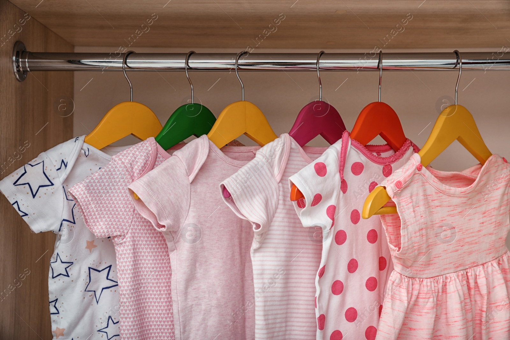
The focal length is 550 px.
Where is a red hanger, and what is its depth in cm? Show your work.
Pixel: (373, 126)
Edges: (293, 201), (390, 107)
Apparent size = sqrt((390 - 293)**2 + (201 - 107)**2) = 135 px
Physical size ~ 16.5 cm
Distance from the camera = focal length * physical size / apparent size = 550 * 16.5 / 135 = 67.2 cm
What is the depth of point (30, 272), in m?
0.77
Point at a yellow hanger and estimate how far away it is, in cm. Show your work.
Pixel: (436, 145)
Edges: (362, 217), (471, 116)
Apparent size = sqrt((471 - 362)**2 + (217 - 116)**2) = 149 px
Physical size ~ 17.8 cm
Distance from the camera = focal length * physical size / apparent size = 550 * 17.8 / 149 = 65.7 cm
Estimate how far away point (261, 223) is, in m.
0.61
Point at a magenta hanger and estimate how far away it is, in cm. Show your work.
Pixel: (317, 120)
Edges: (305, 145), (323, 51)
Apparent size = sqrt((323 - 305)**2 + (145 - 51)**2) = 96 px
Physical size ~ 11.8 cm
Distance from the camera = focal length * physical size / apparent size = 550 * 11.8 / 96 = 67.6 cm
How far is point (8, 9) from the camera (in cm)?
70.7
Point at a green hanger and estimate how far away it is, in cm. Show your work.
Pixel: (185, 120)
Edges: (167, 148), (193, 52)
Apparent size = sqrt((193 - 167)**2 + (148 - 52)**2) = 99 px
Physical size ~ 12.6 cm
Distance from the camera = focal length * physical size / apparent size = 550 * 12.6 / 99 = 70.0 cm
